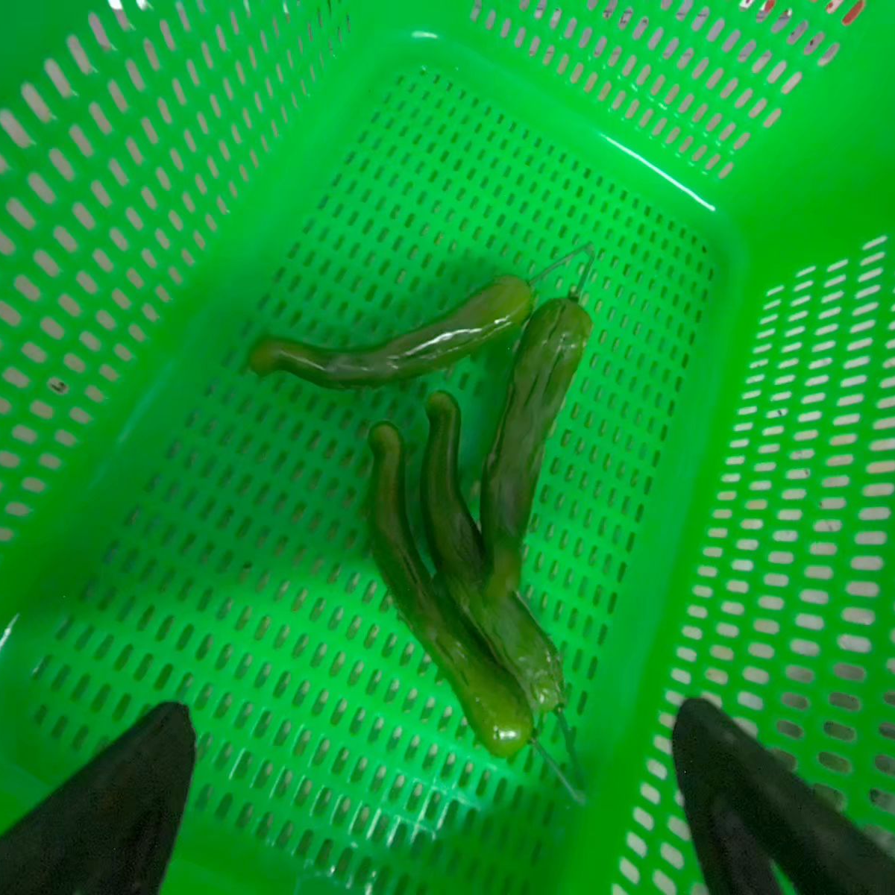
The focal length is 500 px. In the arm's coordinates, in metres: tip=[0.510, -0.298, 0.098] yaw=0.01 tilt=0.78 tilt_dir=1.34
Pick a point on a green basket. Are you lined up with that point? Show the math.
Green basket: at (36, 523)
Going straight down, the gripper lands at: (374, 671)
Error right in the picture ~ -0.101 m
Error up in the picture ~ 0.041 m
Picture right, in the arm's axes = (cos(yaw), sin(yaw)) = (cos(0.01), sin(0.01)) = (1.000, 0.010)
Picture up, in the arm's axes = (-sin(yaw), cos(yaw)) = (-0.010, 1.000)
Move = error right * picture right + error up * picture up = -0.101 * (1.000, 0.010) + 0.041 * (-0.010, 1.000) = (-0.101, 0.040) m
Goal = tip + move = (0.510, -0.298) + (-0.101, 0.040) = (0.409, -0.258) m
Distance to move = sqrt((-0.101)**2 + 0.040**2) = 0.109 m
Lined up (within 0.02 m)? 0.109 >= 0.02, so no
